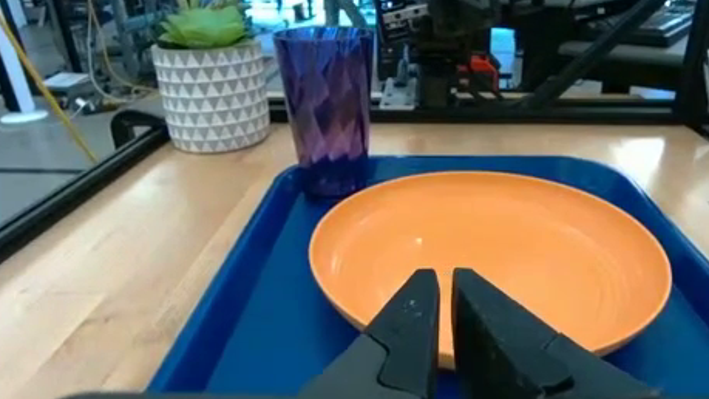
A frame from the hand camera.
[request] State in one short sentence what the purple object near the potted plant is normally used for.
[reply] It is a tumbler normally used for holding drinks.
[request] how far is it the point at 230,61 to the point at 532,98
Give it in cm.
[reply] 42.1 centimetres
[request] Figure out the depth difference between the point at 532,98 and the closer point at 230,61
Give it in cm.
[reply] 10.2 centimetres
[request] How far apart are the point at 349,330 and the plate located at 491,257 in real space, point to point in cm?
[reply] 13.6 centimetres
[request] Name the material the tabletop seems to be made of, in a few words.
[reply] Light-colored wood
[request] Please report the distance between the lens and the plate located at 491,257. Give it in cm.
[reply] 40.2 centimetres
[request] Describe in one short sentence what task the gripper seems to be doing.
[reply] The gripper seems to be reaching for or handling the orange dish on the tray.
